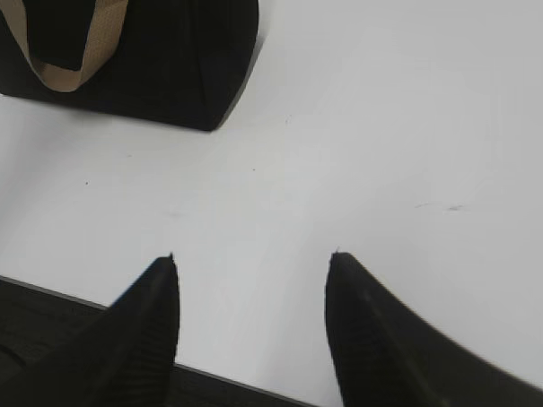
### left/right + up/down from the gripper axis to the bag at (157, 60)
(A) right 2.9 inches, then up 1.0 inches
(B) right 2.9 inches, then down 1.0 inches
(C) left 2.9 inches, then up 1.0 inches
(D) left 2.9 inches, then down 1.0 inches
C

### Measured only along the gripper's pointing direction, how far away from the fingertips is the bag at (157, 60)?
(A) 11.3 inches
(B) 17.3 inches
A

